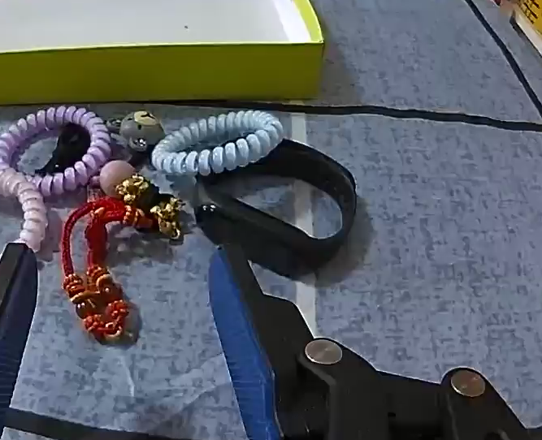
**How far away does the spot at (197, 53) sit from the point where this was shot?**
Maybe 0.216 m.

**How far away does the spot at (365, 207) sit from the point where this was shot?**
Maybe 0.210 m.

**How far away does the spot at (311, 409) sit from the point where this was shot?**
Maybe 0.079 m.

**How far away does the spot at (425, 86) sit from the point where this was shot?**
Maybe 0.271 m.

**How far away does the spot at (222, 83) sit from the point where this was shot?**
Maybe 0.232 m.

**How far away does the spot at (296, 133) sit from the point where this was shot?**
Maybe 0.233 m.

